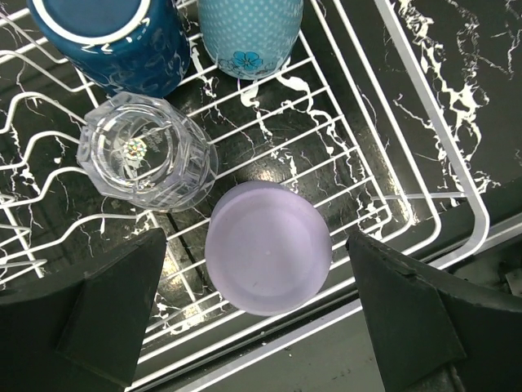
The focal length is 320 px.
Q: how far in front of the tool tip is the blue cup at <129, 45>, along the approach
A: Estimated 0.115 m.
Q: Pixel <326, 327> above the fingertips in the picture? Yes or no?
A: No.
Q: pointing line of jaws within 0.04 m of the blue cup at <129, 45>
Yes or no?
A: no
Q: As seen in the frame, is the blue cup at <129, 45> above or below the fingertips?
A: In the frame, the blue cup at <129, 45> is above the fingertips.
